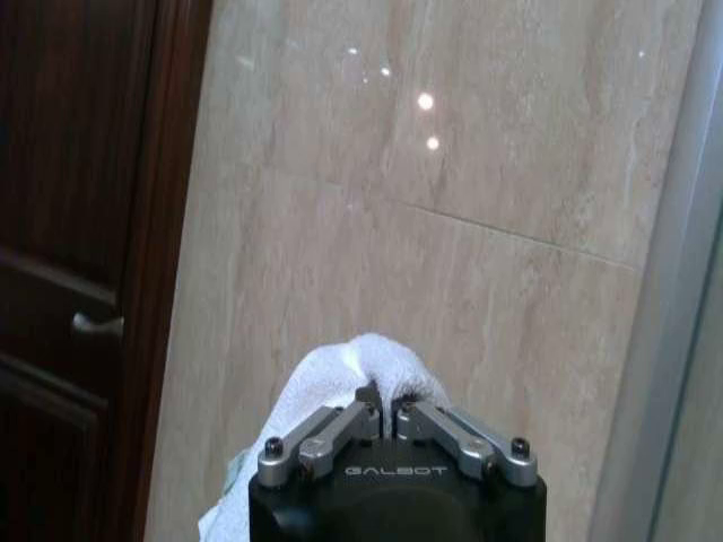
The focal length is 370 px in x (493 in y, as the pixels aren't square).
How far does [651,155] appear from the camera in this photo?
0.322 m

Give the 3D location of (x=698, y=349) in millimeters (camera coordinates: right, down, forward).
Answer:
(247, 40, 274)

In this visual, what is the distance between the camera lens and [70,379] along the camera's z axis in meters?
0.606

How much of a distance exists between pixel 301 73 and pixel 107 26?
1.381 ft

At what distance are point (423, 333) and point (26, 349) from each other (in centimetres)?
69.5

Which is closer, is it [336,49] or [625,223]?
[625,223]

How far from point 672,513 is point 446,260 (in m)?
0.226

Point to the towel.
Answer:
(322, 390)

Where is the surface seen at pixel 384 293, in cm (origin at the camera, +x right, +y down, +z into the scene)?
(1.9, 1.2, 38.1)

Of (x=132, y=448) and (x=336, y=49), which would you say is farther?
(x=132, y=448)

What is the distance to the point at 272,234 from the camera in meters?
0.412

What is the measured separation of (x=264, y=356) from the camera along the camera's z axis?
0.415 metres

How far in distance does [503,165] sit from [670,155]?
131mm

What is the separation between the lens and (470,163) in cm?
36.0

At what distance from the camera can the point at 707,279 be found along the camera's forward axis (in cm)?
27.7

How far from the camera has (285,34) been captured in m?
0.408

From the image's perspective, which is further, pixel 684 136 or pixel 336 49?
pixel 336 49

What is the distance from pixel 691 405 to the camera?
0.892 feet
